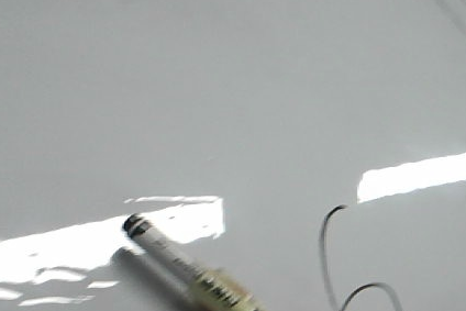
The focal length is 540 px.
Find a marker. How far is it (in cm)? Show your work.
Position in the image: (214, 290)
Opposite edges: (196, 300), (220, 271)
Apparent size = √((220 − 196)² + (300 − 271)²) = 38 px
True size ≈ 1.9 cm
Depth = focal length × true size ÷ apparent size = 540 × 1.9 ÷ 38 = 27.0 cm
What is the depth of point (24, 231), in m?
0.275
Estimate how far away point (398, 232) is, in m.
0.406
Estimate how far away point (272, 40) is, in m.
0.447
